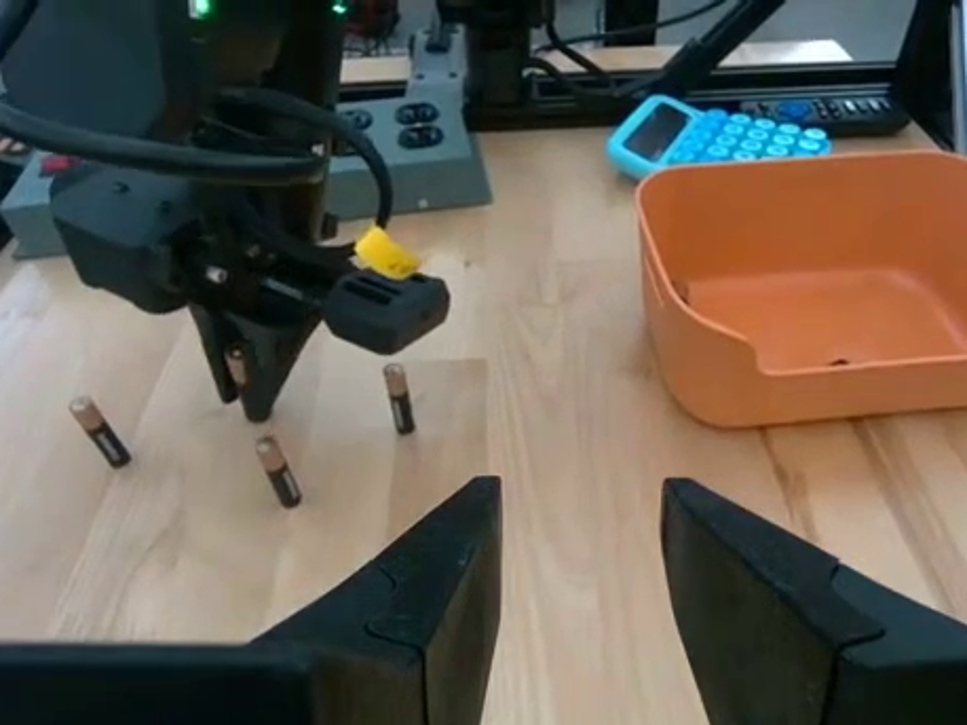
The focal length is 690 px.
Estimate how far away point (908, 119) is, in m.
0.570
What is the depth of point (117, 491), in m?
0.334
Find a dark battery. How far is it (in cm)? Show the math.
Location: (87, 413)
Opposite edges: (76, 398), (123, 465)
Size in the image = √((123 − 76)² + (465 − 398)²) = 82 px
Physical size ≈ 4.2 cm
Distance = focal length × physical size ÷ size in the image = 690 × 4.2 ÷ 82 = 35.3 cm
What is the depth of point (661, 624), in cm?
28.1
